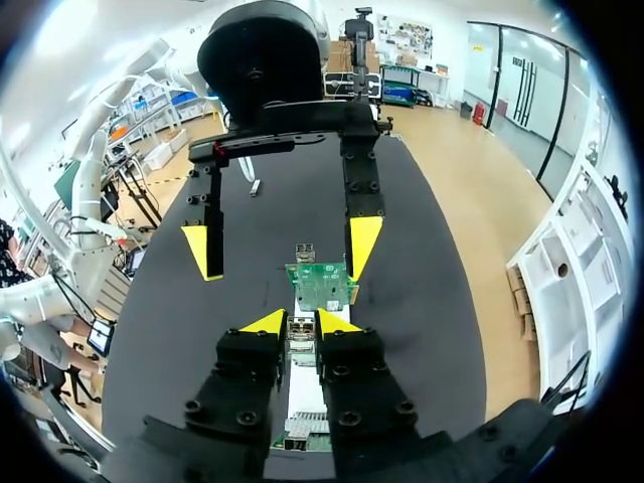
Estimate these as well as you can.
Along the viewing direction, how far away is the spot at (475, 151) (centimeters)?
188.4 cm
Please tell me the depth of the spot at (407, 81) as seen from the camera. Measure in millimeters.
2710 mm
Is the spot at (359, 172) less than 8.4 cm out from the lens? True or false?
false
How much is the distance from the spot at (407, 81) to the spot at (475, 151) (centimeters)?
188.9 cm
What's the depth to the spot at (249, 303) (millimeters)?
314 mm
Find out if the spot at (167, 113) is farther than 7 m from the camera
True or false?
false
